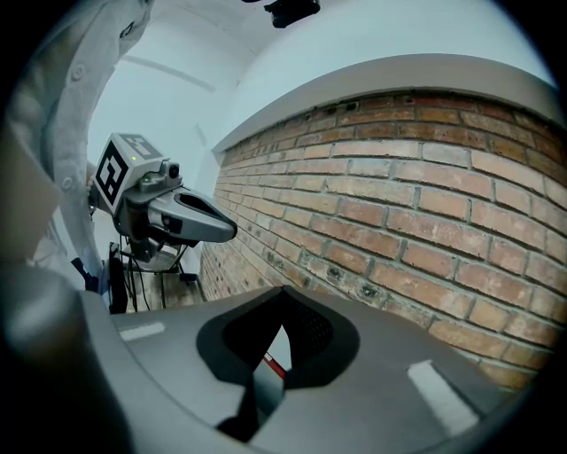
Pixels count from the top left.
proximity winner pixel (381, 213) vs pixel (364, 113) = Pixel (381, 213).
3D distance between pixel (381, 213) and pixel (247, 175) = 71 cm.
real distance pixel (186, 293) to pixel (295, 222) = 141 cm.
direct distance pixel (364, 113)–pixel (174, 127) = 156 cm.
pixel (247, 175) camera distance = 76 cm.
